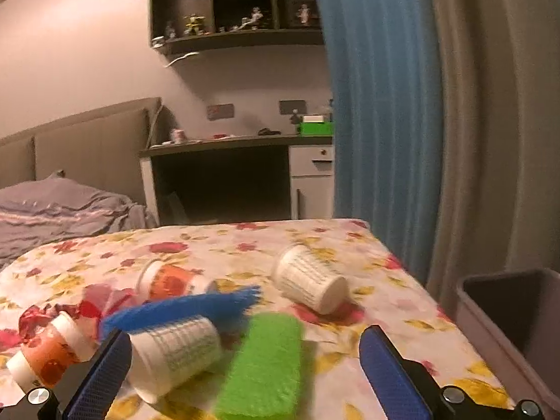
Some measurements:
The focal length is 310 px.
Prompt: With pixel x growing to the right, is the x of the orange-printed cup at (60, 347) minus the x of the white cup at (300, 276) positive or negative?
A. negative
B. positive
Response: A

Prompt: If depth keying removed only the more distant of the white cup at (300, 276) and the orange-printed cup at (60, 347), would the orange-printed cup at (60, 347) stay in the picture?
A. no
B. yes
Response: B

Prompt: If the two objects were slid sideways until they lined up along the camera's line of sight, which would block the other from view, the white cup at (300, 276) or the orange-printed cup at (60, 347)?
A. the orange-printed cup
B. the white cup
Response: A

Prompt: With sorted(objs, key=lambda o: -o.x), would the orange-printed cup at (60, 347) appear after or before a detection at the image's centre column?
A. after
B. before
Response: A

Prompt: With y measured downward from the top of the image, whose center has the lower y number, the white cup at (300, 276) or the orange-printed cup at (60, 347)?
A. the orange-printed cup
B. the white cup
Response: B

